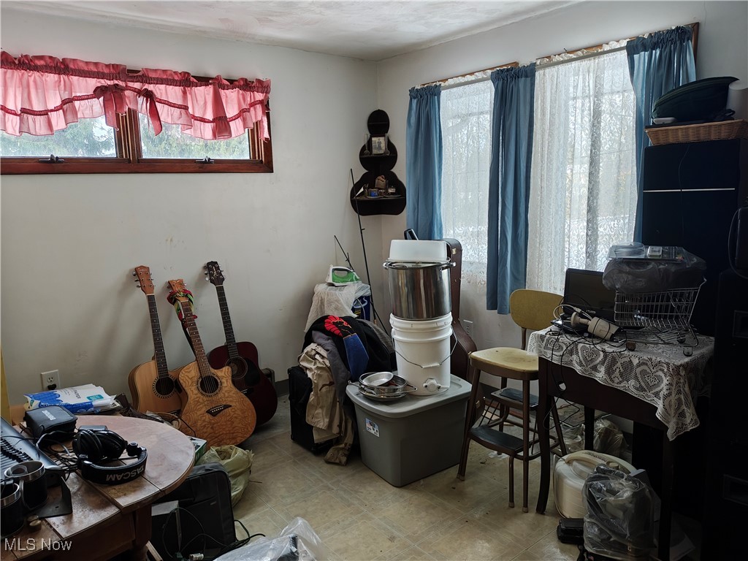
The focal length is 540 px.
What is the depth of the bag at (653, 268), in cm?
204.2
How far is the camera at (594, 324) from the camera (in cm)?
213.0
